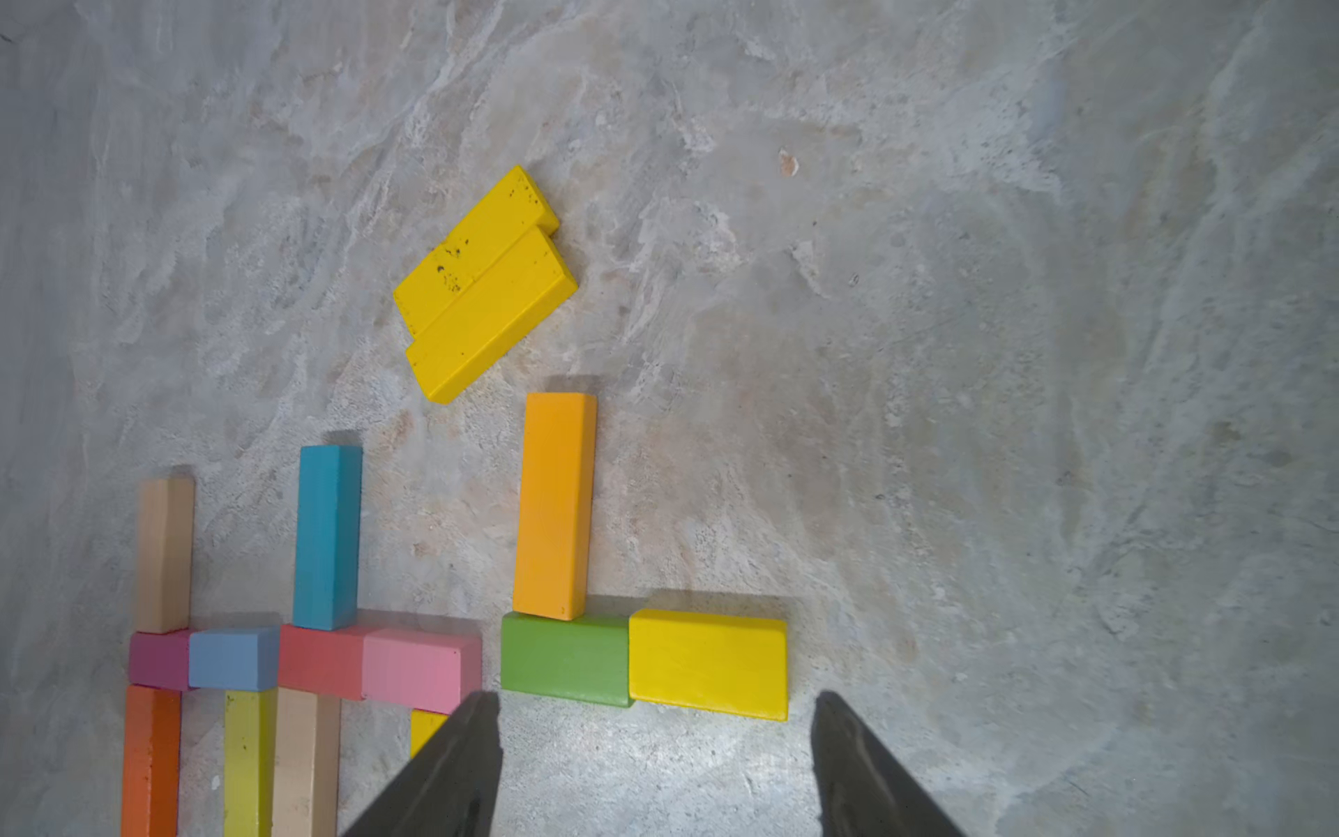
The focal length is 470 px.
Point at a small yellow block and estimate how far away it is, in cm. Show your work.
Pixel: (527, 283)
Edge pixels: (418, 381), (557, 254)
Apparent size = √((557 − 418)² + (381 − 254)²) = 188 px
Real size ≈ 9.1 cm
Distance = focal length × real size / apparent size = 470 × 9.1 / 188 = 22.8 cm
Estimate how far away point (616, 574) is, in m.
0.207
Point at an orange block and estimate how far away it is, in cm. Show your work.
Pixel: (560, 413)
Edge pixels: (520, 503), (591, 508)
Apparent size = √((591 − 520)² + (508 − 503)²) = 71 px
Real size ≈ 3.2 cm
Distance = focal length × real size / apparent size = 470 × 3.2 / 71 = 21.2 cm
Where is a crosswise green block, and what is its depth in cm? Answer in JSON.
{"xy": [560, 658], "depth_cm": 19.7}
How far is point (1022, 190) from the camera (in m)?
0.166
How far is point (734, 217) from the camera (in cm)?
20.0
